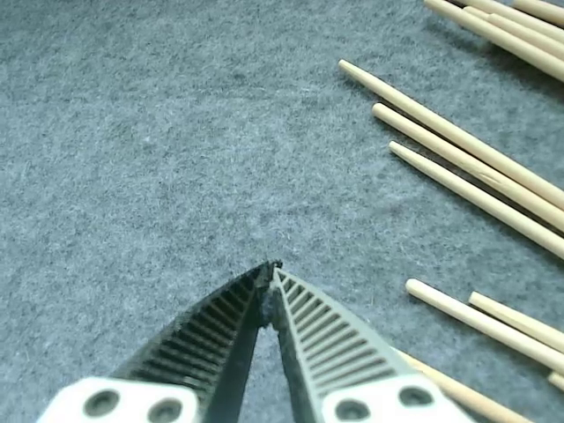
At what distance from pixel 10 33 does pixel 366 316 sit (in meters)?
0.320

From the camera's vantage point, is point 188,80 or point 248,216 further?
point 188,80

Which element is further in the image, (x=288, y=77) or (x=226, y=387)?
(x=288, y=77)

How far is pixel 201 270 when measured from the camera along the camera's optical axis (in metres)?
0.177

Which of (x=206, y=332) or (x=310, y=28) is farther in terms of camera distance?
(x=310, y=28)

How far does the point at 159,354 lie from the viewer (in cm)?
8.7

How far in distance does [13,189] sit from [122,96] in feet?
0.277

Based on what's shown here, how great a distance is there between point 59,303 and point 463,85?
211 millimetres

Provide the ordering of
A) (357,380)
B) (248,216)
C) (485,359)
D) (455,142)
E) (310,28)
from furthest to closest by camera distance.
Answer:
1. (310,28)
2. (248,216)
3. (455,142)
4. (485,359)
5. (357,380)

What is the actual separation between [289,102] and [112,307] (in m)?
0.127

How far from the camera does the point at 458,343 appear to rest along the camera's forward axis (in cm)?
13.6

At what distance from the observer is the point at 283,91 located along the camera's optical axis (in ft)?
0.637

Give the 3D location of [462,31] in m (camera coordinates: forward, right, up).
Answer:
(0.173, 0.078, 0.078)

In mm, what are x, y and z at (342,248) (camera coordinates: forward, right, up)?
(160, 24, -15)

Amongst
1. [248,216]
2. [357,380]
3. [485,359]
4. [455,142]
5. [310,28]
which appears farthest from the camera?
[310,28]

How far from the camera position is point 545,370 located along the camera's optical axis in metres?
0.125

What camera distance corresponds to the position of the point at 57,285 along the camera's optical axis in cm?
20.0

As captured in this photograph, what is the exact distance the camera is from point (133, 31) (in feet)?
0.802

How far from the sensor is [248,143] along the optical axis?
7.52 inches

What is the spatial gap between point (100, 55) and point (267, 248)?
0.173m

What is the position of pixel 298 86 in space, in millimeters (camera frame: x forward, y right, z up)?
(192, 8, 59)

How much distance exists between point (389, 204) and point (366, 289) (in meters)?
0.035

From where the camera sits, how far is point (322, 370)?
8.4 cm
